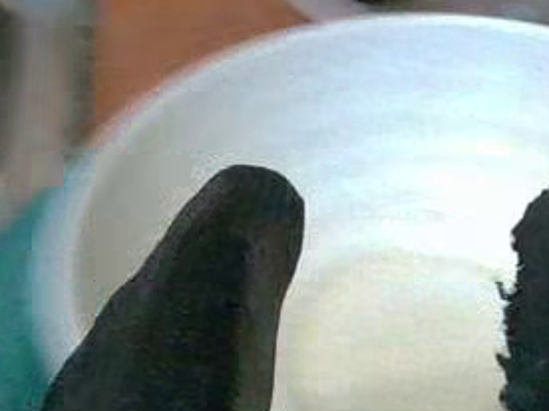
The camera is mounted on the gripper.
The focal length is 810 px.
<question>Say whether the point at <480, 102> is located less than 40 centimetres from the camera that shot this.</question>
<answer>Yep.</answer>
<question>Looking at this photo, would you say the point at <164, 34> is nearer to the camera than the point at <78, 366>?</question>
<answer>Nope.</answer>
<question>Guess how far the point at <424, 161> is from the lens. [cm]</question>
<answer>23.6 centimetres.</answer>
<question>Could you work out the distance between the point at <424, 161> and the point at <480, 102>, in cm?</question>
<answer>2.4 centimetres.</answer>
<question>Tell me how far into the scene the point at <496, 92> sits, measured from the camera. [cm]</question>
<answer>22.4 centimetres.</answer>
<question>How far back from the lens is the point at <307, 392>, in cm?</question>
<answer>21.7 centimetres.</answer>
<question>What's the z-distance of the point at <396, 380> from the camera, in cm?</question>
<answer>21.3 centimetres.</answer>
